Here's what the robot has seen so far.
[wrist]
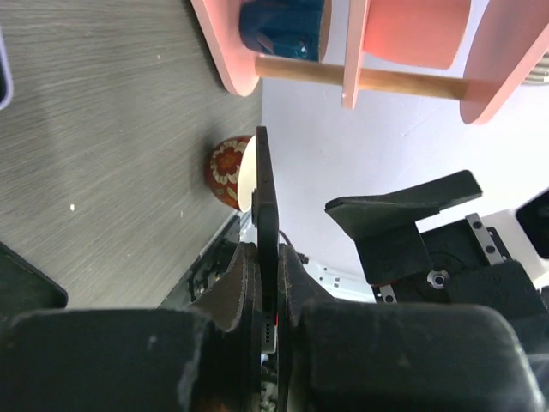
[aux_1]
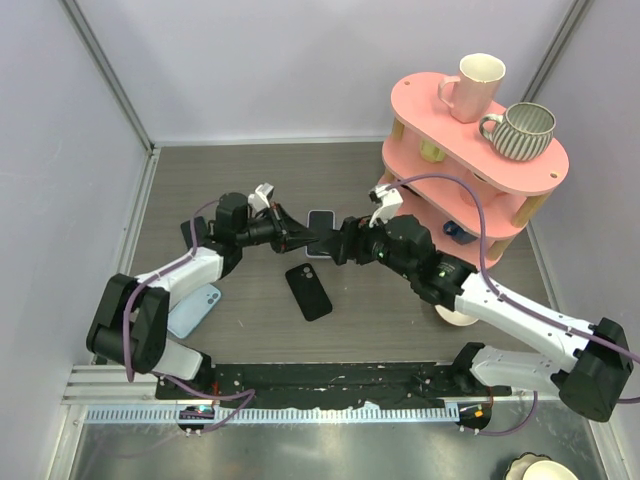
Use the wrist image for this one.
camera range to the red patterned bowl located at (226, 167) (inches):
18.0
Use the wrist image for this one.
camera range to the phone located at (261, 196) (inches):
5.0
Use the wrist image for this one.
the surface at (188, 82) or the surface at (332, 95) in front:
surface at (188, 82)
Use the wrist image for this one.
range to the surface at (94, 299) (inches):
12.1
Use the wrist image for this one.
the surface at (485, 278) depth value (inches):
8.9
